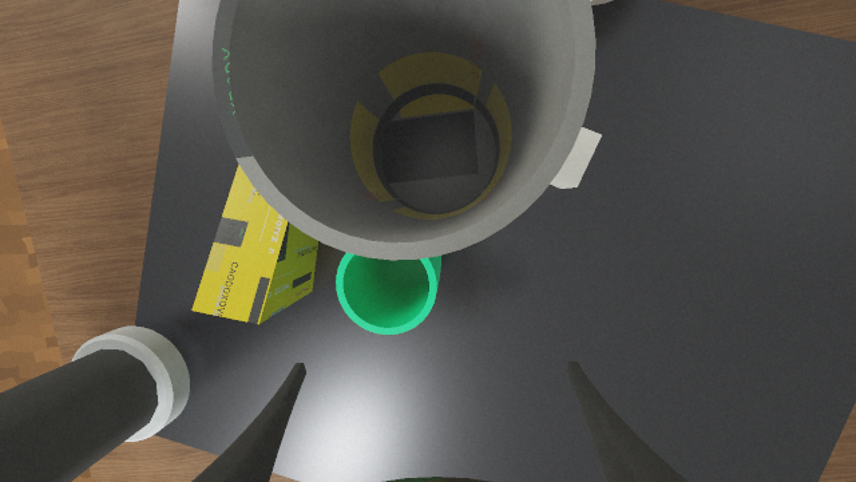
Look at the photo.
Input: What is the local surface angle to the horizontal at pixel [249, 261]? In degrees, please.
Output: Roughly 19 degrees
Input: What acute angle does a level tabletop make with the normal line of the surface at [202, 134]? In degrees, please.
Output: Roughly 90 degrees
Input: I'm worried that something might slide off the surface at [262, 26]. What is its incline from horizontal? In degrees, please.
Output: Roughly 90 degrees
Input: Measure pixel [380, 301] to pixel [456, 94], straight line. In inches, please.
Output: Roughly 6 inches
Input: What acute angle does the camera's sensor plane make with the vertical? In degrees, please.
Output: Roughly 81 degrees
